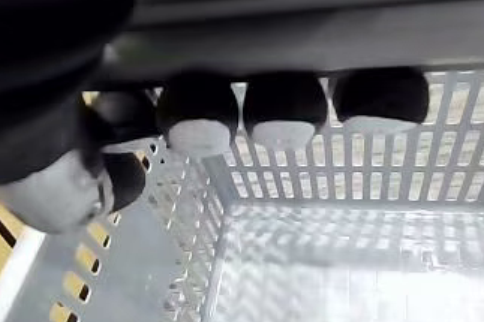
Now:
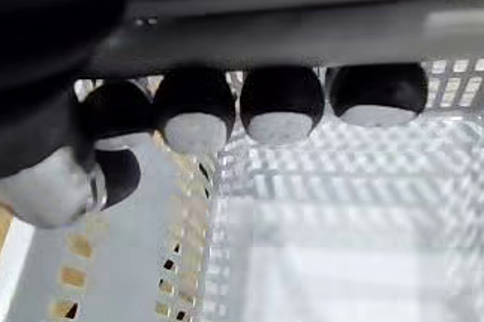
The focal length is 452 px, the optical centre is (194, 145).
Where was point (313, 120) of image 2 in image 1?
on the gripper
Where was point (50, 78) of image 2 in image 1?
on the gripper
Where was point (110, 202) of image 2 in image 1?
on the gripper
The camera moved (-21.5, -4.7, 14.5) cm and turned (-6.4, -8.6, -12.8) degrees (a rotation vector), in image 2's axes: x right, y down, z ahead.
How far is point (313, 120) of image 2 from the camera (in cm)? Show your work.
Same point in image 1: it moves with the camera, so can't triangulate
Depth ≈ 8.4 cm
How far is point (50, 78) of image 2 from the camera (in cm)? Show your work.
Same point in image 1: it moves with the camera, so can't triangulate
Depth ≈ 6.5 cm
